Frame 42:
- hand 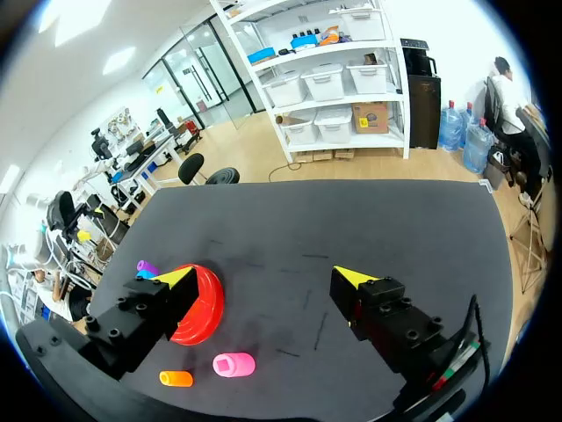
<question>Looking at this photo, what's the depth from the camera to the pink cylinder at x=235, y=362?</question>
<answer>0.17 m.</answer>
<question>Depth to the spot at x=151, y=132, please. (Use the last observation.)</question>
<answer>3.05 m.</answer>
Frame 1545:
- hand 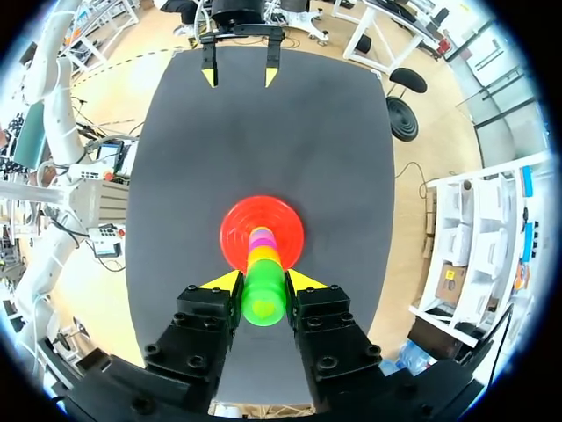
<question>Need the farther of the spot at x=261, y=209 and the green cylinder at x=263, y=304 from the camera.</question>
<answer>The spot at x=261, y=209.</answer>
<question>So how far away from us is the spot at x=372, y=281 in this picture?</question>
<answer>0.38 m.</answer>
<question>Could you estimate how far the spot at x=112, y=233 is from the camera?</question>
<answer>0.44 m.</answer>
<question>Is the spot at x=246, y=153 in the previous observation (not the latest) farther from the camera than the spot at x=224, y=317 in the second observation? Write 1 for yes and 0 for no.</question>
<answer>1</answer>
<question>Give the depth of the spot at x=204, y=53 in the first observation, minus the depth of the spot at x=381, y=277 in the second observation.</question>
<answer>2.29 m.</answer>
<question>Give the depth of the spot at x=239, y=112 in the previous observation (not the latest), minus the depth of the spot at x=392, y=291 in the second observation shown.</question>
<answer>2.40 m.</answer>
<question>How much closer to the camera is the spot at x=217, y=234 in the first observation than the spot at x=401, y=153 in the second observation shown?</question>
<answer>0.73 m.</answer>
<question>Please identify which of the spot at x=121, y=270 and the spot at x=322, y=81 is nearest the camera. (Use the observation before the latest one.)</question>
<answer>The spot at x=121, y=270.</answer>
